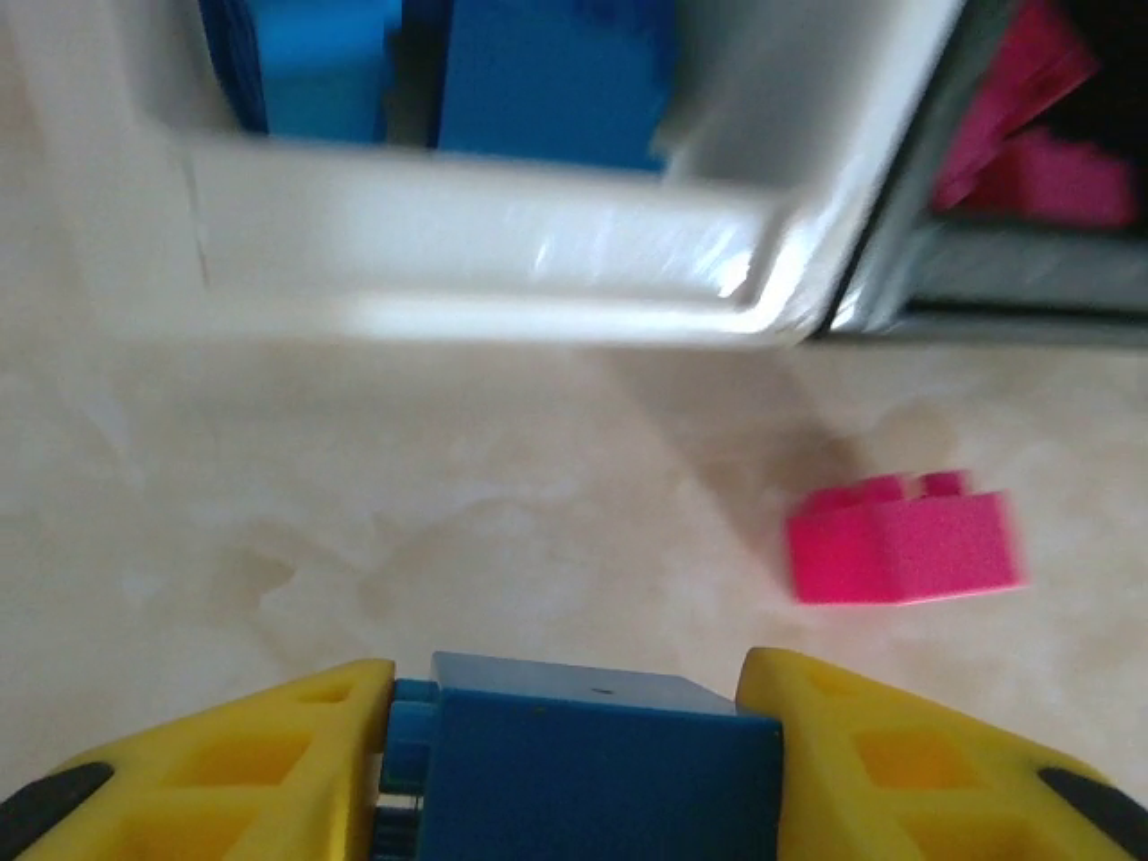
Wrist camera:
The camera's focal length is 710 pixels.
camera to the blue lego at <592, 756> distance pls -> The depth is 7.3 centimetres.
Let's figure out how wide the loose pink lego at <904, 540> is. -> 2.4 centimetres wide.
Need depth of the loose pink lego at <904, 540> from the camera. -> I'd say 13.1 centimetres.
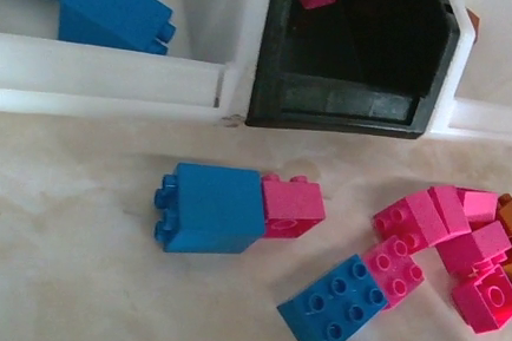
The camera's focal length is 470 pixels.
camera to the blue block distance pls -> The depth is 20.1 centimetres.
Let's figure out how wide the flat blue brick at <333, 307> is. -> 3.2 centimetres wide.
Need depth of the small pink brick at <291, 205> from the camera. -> I'd say 22.3 centimetres.
